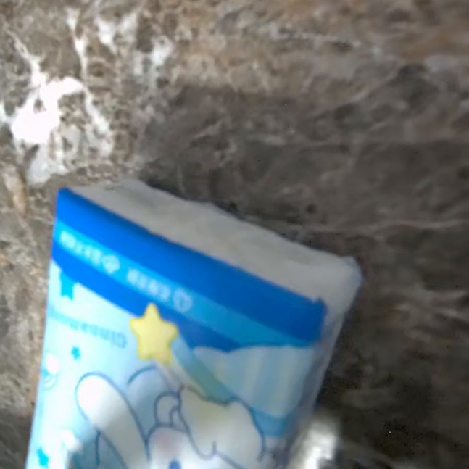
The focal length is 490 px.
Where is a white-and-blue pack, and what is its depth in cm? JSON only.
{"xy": [196, 310], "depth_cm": 7.6}
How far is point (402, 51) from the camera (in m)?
0.080
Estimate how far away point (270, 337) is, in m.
0.072
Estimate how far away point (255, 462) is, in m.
0.076
